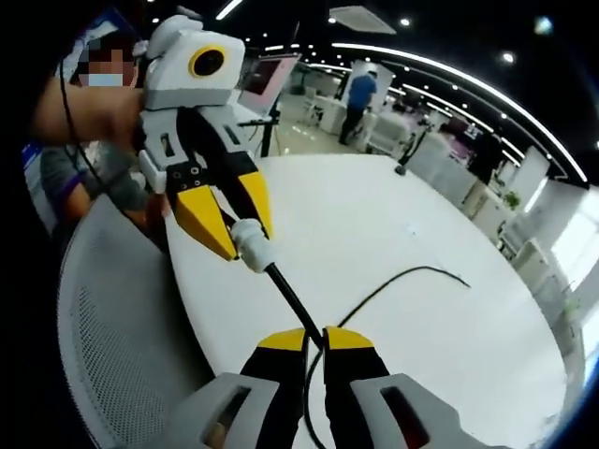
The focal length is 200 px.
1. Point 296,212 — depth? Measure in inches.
Looks like 18.8 inches.
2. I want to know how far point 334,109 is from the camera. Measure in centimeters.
It's 347.6 centimeters away.
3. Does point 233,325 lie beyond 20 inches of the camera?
no
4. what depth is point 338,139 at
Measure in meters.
Depth: 3.738 meters.
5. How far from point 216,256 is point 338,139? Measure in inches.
Around 157.5 inches.
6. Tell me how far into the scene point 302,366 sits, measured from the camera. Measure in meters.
It's about 0.066 meters away.
